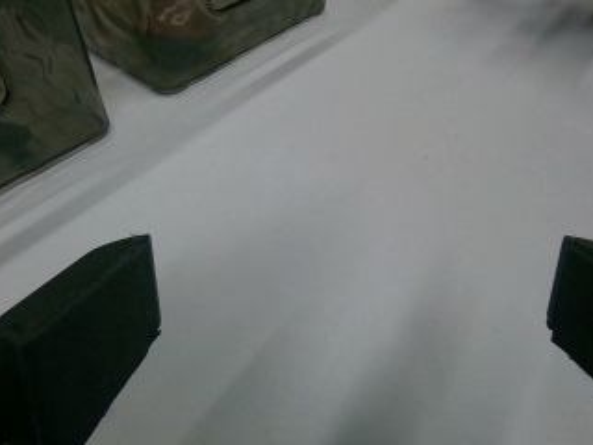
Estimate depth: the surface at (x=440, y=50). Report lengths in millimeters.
269mm

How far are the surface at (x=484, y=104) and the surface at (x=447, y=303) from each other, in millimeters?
141mm

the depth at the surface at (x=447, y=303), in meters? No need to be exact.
0.15m

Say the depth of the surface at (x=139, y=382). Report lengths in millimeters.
126mm

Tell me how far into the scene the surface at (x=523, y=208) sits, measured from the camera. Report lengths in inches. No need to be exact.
7in

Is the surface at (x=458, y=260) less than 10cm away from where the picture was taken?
no

